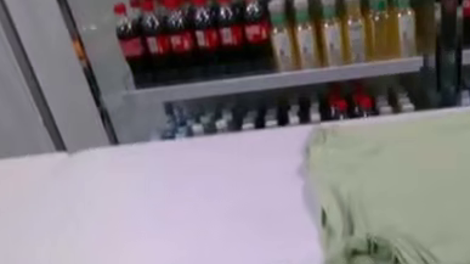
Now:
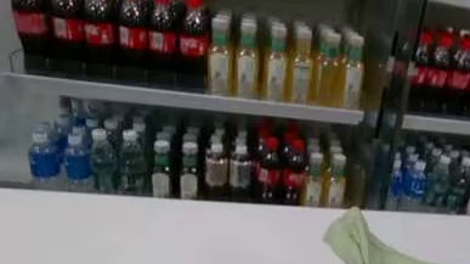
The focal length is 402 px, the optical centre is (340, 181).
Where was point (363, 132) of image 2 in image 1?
[429, 79]
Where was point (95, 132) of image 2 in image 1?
[194, 126]
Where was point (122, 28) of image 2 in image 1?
[197, 32]
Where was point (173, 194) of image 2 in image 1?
hidden
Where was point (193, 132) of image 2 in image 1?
[272, 111]
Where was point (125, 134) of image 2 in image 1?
[217, 124]
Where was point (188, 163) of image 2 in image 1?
hidden
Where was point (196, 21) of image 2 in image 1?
[255, 10]
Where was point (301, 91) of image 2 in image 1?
[359, 51]
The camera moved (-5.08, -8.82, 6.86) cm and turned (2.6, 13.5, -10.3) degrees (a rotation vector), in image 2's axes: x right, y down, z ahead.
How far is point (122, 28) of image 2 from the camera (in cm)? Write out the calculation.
Match in image 1: (197, 32)
Lens distortion: small
With the camera's turn undone = (197, 32) rotated by (-2.6, -13.5, 10.3) degrees = (115, 3)
Parallax in y = 3 − 28 = -25 px
Pixels from centre = 3 − 181 = -178 px
Depth = (focal length × move down − pixels from centre × move ahead) ÷ parallax = (402 × (-8.82) − (-178) × 6.86) ÷ (-25) = (-3545.64 − (-1221.08)) ÷ (-25) = -2324.56 ÷ (-25) = 93.0 cm
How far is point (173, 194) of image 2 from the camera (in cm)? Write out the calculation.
Match in image 1: hidden, so can't triangulate
Depth ≈ 114.0 cm
